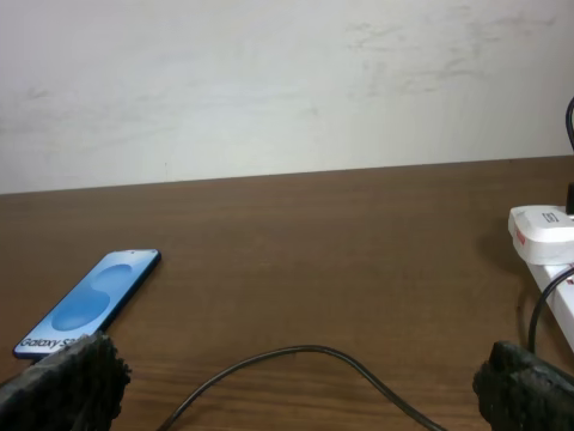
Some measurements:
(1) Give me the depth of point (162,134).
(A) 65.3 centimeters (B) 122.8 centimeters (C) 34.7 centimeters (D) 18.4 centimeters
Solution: A
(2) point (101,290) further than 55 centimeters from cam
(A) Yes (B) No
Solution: B
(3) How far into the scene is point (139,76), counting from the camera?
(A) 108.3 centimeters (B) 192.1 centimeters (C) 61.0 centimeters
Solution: C
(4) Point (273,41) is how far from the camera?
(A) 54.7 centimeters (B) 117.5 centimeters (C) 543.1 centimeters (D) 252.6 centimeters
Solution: A
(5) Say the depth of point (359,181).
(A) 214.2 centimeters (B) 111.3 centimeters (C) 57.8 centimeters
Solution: C
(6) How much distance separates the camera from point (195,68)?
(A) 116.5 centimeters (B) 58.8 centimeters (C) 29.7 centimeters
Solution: B
